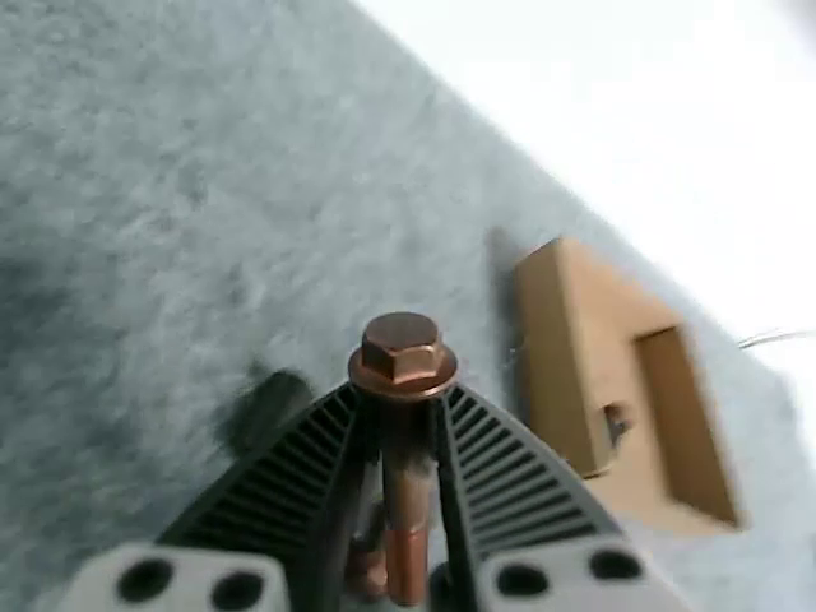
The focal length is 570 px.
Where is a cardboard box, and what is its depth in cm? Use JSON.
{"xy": [607, 356], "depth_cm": 40.7}
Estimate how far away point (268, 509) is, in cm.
9.1
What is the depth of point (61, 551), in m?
0.15
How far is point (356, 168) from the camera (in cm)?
31.5
